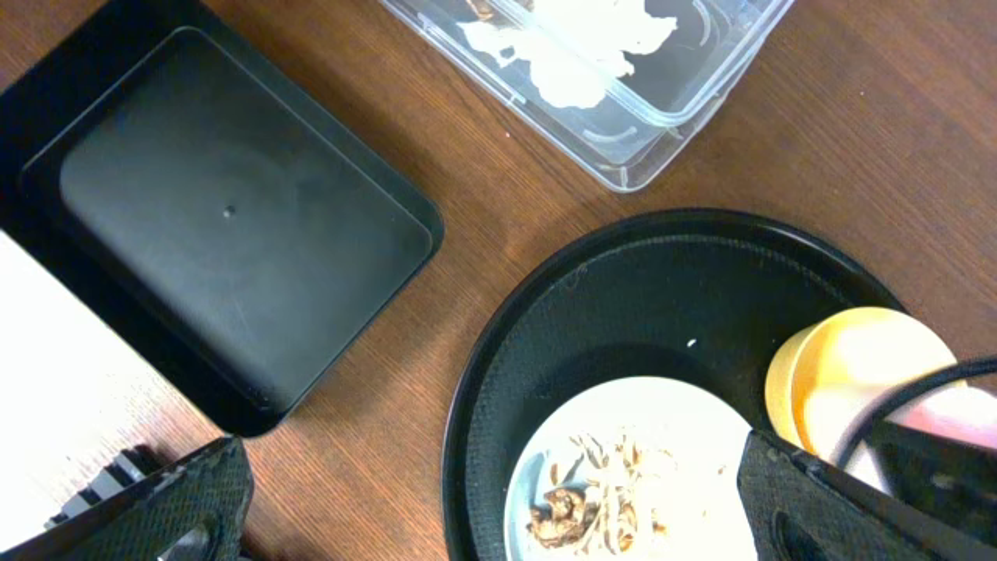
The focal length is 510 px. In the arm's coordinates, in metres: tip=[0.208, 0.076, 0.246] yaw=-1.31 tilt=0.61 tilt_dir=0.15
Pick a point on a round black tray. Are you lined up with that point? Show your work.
Round black tray: at (676, 295)
Spot straight below the gripper: (471, 386)
Gap right in the picture ≈ 0.147 m
Gap up in the picture ≈ 0.064 m
Picture right, in the arm's axes = (cos(yaw), sin(yaw)) = (cos(-1.31), sin(-1.31)) = (0.258, -0.966)
Picture up, in the arm's axes = (-sin(yaw), cos(yaw)) = (0.966, 0.258)
Move = gap right * picture right + gap up * picture up = 0.147 * (0.258, -0.966) + 0.064 * (0.966, 0.258) = (0.100, -0.125) m
Target = tip + move = (0.208, 0.076) + (0.100, -0.125) = (0.308, -0.049) m
Distance to move = sqrt(0.100^2 + (-0.125)^2) = 0.160 m
Lined up (within 0.02 m)? 0.160 >= 0.02, so no
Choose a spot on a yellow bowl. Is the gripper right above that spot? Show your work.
Yellow bowl: at (870, 349)
Spot straight below the gripper: (471, 386)
Gap right in the picture ≈ 0.270 m
Gap up in the picture ≈ 0.025 m
Picture right, in the arm's axes = (cos(yaw), sin(yaw)) = (cos(-1.31), sin(-1.31)) = (0.258, -0.966)
Picture up, in the arm's axes = (-sin(yaw), cos(yaw)) = (0.966, 0.258)
Move = gap right * picture right + gap up * picture up = 0.270 * (0.258, -0.966) + 0.025 * (0.966, 0.258) = (0.094, -0.254) m
Target = tip + move = (0.208, 0.076) + (0.094, -0.254) = (0.302, -0.178) m
Distance to move = sqrt(0.094^2 + (-0.254)^2) = 0.271 m
Lined up (within 0.02 m)? 0.271 >= 0.02, so no
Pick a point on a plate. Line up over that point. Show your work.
Plate: at (679, 418)
Spot straight below the gripper: (471, 386)
Gap right in the picture ≈ 0.142 m
Gap up in the picture ≈ -0.021 m
Picture right, in the arm's axes = (cos(yaw), sin(yaw)) = (cos(-1.31), sin(-1.31)) = (0.258, -0.966)
Picture up, in the arm's axes = (-sin(yaw), cos(yaw)) = (0.966, 0.258)
Move = gap right * picture right + gap up * picture up = 0.142 * (0.258, -0.966) + (-0.021) * (0.966, 0.258) = (0.016, -0.143) m
Target = tip + move = (0.208, 0.076) + (0.016, -0.143) = (0.224, -0.067) m
Distance to move = sqrt(0.016^2 + (-0.143)^2) = 0.144 m
Lined up before moving (within 0.02 m)? 0.144 >= 0.02, so no
